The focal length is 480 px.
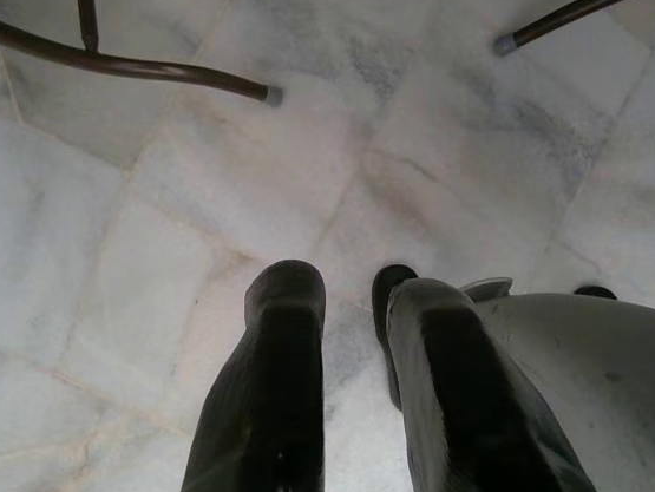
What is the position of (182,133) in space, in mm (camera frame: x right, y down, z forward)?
(-198, -153, 648)

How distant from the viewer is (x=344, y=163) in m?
0.646

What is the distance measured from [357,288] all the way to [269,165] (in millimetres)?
202

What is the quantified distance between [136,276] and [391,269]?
13.48 inches

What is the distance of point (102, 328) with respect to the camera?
0.641m

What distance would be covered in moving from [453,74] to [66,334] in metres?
0.632

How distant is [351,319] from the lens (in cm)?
63.6

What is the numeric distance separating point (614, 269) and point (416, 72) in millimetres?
371

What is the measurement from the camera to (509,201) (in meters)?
0.644

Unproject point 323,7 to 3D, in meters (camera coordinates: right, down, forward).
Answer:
(-0.005, -0.328, 0.653)

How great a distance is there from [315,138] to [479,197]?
0.763 feet

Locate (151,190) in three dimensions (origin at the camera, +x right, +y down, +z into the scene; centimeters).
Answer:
(-23.9, -7.6, 64.6)

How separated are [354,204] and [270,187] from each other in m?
0.115

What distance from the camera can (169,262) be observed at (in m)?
0.643

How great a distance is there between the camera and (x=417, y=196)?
0.644 m

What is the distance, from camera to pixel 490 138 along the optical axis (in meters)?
0.648

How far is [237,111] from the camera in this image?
0.648m

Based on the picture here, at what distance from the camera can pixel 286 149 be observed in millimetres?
647
